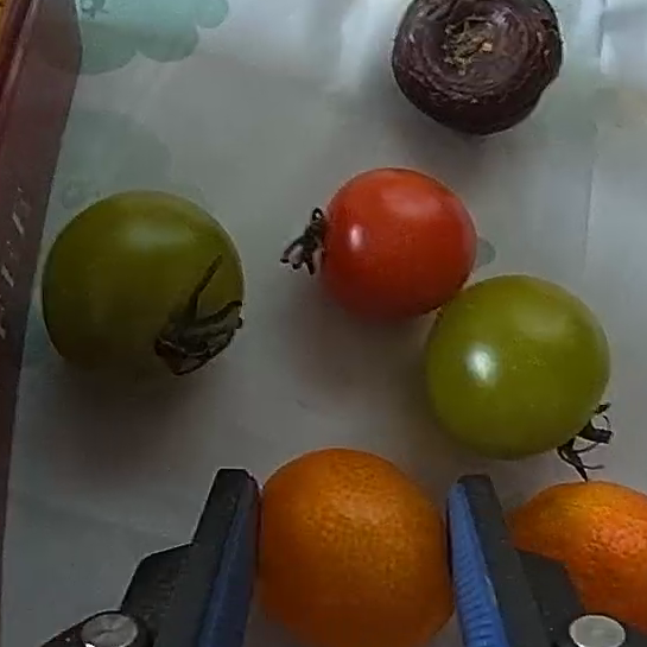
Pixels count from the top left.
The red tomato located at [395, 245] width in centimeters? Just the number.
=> 3.0
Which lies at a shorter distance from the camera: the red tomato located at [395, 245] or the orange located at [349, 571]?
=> orange
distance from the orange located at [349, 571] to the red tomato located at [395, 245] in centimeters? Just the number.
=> 6.1
